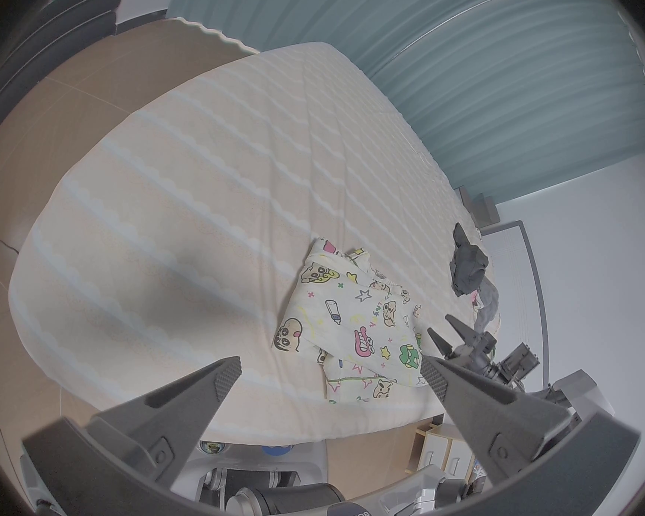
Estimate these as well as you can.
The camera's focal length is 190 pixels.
> Give the depth of the point at x=336, y=265 relative to the camera.
28.4 cm.
> Which of the two, the point at x=437, y=304 or the point at x=336, y=291, is further from the camera?
The point at x=437, y=304.
> Judging by depth only, is the point at x=349, y=173 nearer to the viewer than the point at x=429, y=206? True or false?
True.
> The point at x=399, y=237 — depth?
50.8 cm.
> Measure the straight-line distance from the point at x=392, y=370 to the point at x=336, y=265.
20.2 cm.
> Depth of the point at x=392, y=370 from the viewer?
28.3 cm.
> Please compute the straight-line distance between the point at x=429, y=206 and the point at x=349, y=173.
50.5 cm.
> what's the real distance the point at x=399, y=237 to the point at x=437, y=304
28.1 cm.
